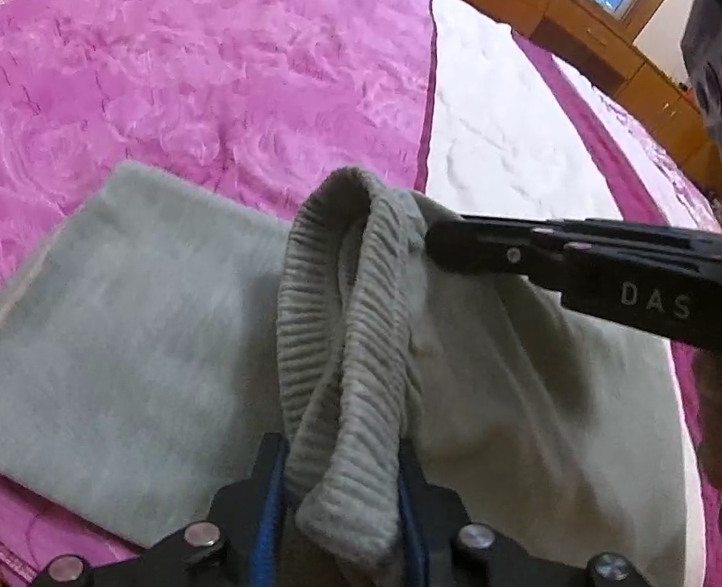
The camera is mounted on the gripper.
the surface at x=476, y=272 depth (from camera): 0.166 meters
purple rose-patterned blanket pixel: x=167, y=70
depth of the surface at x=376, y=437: 0.102 meters
